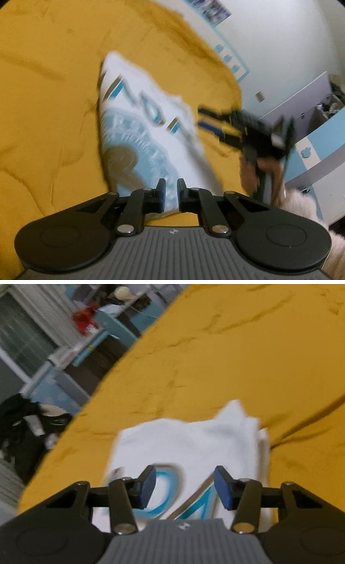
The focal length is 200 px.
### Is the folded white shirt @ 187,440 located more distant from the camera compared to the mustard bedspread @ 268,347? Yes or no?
No.

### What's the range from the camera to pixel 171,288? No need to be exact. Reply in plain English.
139 cm or so.

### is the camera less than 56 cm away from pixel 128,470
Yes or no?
Yes.

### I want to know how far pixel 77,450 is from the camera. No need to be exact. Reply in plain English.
Looks like 48 cm.

